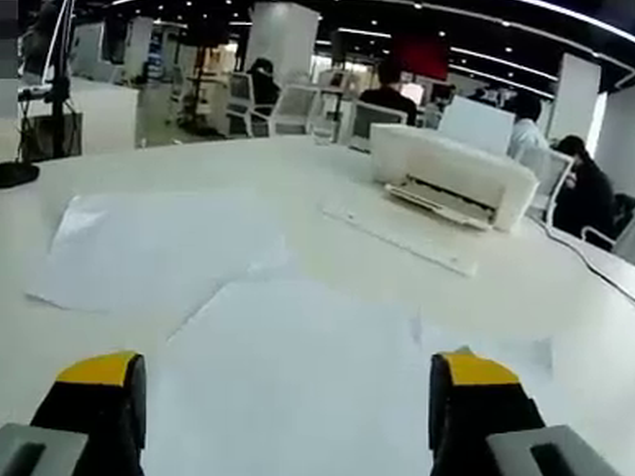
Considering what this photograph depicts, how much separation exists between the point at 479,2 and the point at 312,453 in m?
5.36

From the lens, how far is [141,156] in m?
0.67

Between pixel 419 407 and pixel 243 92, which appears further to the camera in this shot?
pixel 243 92

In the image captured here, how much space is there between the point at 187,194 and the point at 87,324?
0.33 meters

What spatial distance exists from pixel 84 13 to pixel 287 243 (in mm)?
6089

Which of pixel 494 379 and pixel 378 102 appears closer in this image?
pixel 494 379

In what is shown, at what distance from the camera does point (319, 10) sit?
510.3cm

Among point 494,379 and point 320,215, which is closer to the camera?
point 494,379

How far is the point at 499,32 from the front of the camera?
14.060ft

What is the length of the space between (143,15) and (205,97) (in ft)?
6.72

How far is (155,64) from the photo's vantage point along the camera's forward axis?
4.48 meters

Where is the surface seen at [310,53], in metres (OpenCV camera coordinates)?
(-0.066, -3.195, 5.396)

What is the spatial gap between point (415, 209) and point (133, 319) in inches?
23.38

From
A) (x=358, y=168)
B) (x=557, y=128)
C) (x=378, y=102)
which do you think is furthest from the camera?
(x=557, y=128)

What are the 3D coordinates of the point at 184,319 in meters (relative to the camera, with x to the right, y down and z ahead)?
(-0.118, 0.076, 0.290)

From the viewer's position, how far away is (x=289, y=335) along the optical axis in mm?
306

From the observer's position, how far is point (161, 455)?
0.17 metres

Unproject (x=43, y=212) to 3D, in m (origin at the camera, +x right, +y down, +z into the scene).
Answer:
(-0.380, -0.025, 0.370)

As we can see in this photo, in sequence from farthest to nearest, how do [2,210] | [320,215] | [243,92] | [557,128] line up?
[557,128]
[243,92]
[320,215]
[2,210]

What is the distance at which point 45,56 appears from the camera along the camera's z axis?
0.53 metres

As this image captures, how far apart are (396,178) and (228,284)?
0.59 metres

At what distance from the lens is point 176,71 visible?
4547mm

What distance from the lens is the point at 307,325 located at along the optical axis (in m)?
0.32
